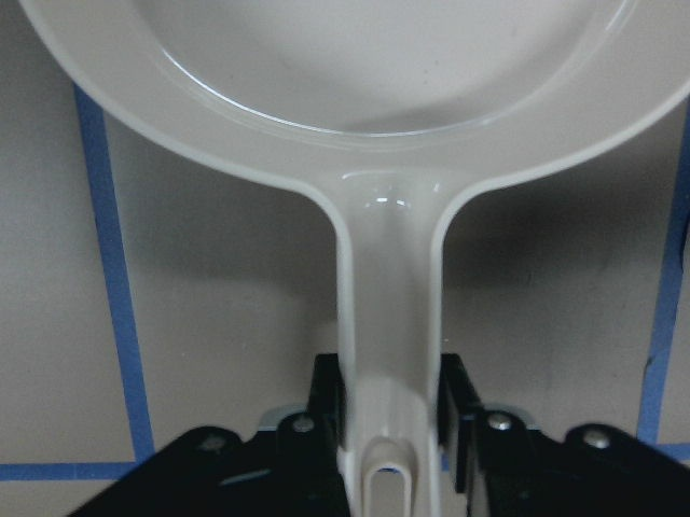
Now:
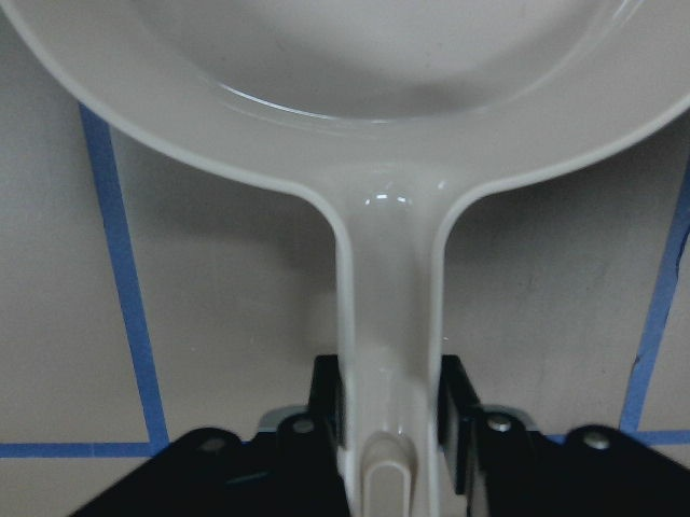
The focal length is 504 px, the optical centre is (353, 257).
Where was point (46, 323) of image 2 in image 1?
[33, 330]
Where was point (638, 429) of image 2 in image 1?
[658, 441]
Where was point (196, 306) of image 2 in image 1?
[187, 309]
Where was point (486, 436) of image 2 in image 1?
on the gripper
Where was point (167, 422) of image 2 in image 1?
[155, 440]
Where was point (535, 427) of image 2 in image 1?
on the gripper
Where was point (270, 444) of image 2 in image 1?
on the gripper
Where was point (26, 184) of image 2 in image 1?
[19, 183]
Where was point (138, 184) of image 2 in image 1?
[130, 181]
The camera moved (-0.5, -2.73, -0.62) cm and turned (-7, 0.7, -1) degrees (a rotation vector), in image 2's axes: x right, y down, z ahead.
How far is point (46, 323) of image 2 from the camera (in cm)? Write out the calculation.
Match in image 1: (33, 330)
Lens distortion: small
Without the rotation = (33, 330) rotated by (7, -0.7, 1) degrees = (27, 263)
Disparity in y = 263 − 323 = -60 px
Pixels from centre = 263 − 257 = 6 px
Depth = (focal length × move down − pixels from centre × move ahead) / disparity = (504 × (-2.73) − 6 × (-0.62)) / (-60) = (-1375.92 − (-3.72)) / (-60) = -1372.2 / (-60) = 22.9 cm
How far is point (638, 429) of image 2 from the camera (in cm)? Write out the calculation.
Match in image 1: (658, 441)
Lens distortion: small
Without the rotation = (658, 441) rotated by (7, -0.7, 1) degrees = (636, 378)
Disparity in y = 378 − 429 = -51 px
Pixels from centre = 378 − 257 = 121 px
Depth = (focal length × move down − pixels from centre × move ahead) / disparity = (504 × (-2.73) − 121 × (-0.62)) / (-51) = (-1375.92 − (-75.02)) / (-51) = -1300.9 / (-51) = 25.5 cm
